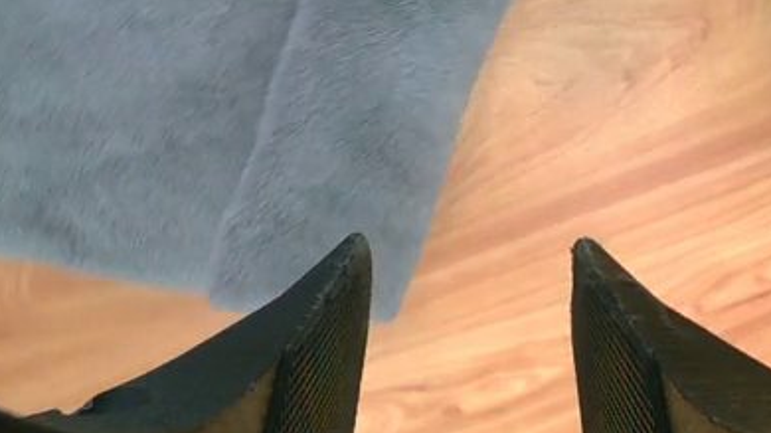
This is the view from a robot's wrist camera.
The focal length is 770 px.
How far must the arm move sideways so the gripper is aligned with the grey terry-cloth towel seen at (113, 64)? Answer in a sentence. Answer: The off-center distance of the grey terry-cloth towel seen at (113, 64) from the gripper centerline is 9.5 cm to the left.
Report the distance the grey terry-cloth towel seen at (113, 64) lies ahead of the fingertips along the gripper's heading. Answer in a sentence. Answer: Along where the gripper points, the separation between its tips and the grey terry-cloth towel seen at (113, 64) is 6.9 cm.
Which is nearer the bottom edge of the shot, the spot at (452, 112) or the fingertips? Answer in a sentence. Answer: The fingertips are closer to the bottom edge than the spot at (452, 112).
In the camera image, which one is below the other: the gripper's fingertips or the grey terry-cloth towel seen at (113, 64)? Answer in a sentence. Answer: The gripper's fingertips appear below the grey terry-cloth towel seen at (113, 64) in the camera image.
